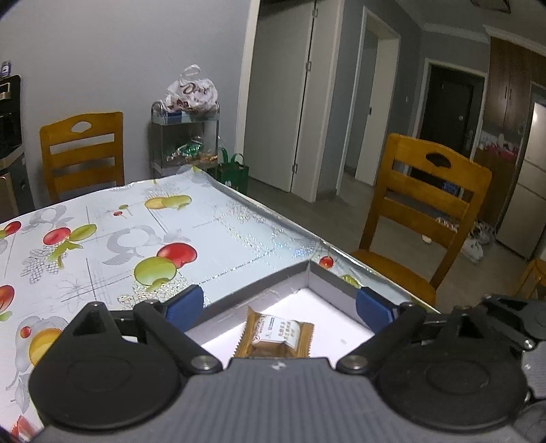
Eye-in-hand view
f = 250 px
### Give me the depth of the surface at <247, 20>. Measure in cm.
120.6

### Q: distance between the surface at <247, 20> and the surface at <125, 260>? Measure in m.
1.636

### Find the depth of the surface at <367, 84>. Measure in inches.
103.9

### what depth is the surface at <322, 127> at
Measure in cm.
212.0

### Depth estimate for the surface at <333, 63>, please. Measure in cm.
183.3

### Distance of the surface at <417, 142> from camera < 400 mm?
nope

